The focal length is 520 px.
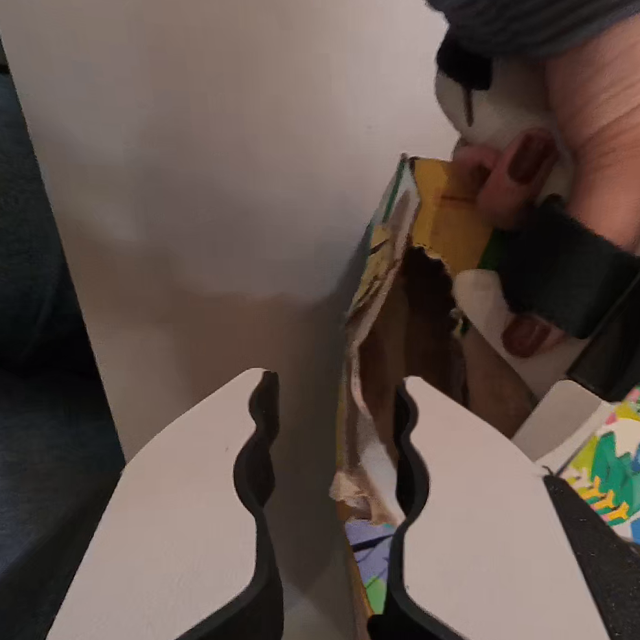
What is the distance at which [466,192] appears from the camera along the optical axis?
18.5 centimetres

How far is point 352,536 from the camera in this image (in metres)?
0.18

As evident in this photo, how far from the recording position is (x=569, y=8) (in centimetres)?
12.9

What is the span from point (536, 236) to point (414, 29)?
0.18m

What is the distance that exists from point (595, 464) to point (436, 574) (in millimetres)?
145

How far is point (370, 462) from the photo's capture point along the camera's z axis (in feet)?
0.56

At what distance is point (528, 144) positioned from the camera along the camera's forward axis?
155 mm

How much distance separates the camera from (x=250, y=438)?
0.10 meters

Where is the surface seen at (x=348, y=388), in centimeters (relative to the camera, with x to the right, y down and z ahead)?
(1.0, 2.6, 18.1)

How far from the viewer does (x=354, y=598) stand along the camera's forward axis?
197 mm

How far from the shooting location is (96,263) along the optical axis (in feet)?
0.73

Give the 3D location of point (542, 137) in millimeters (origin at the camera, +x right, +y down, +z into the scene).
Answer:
(61, -47, 154)

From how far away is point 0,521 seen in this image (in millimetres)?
308

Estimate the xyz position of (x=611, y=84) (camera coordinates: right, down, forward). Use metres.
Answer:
(0.066, -0.050, 0.129)
